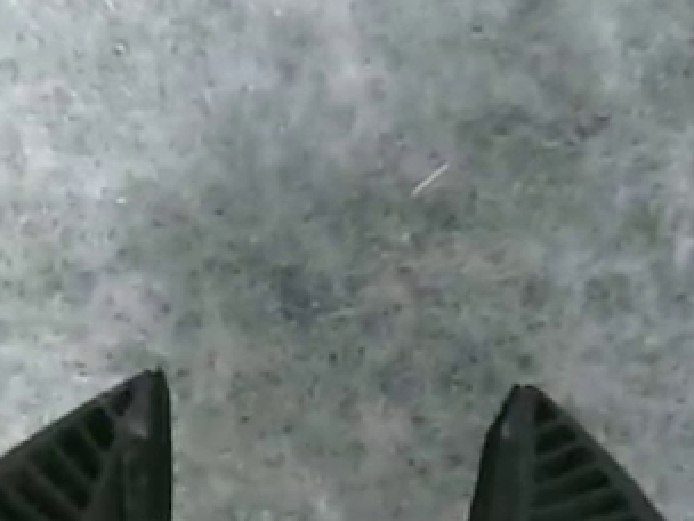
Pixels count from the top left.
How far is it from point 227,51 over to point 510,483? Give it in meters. 0.063m
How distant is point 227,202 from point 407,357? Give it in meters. 0.031m
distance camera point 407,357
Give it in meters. 0.134m
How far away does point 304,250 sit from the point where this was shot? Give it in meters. 0.132m
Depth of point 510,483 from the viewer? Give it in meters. 0.114m
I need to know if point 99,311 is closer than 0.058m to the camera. no
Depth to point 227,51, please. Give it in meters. 0.131m
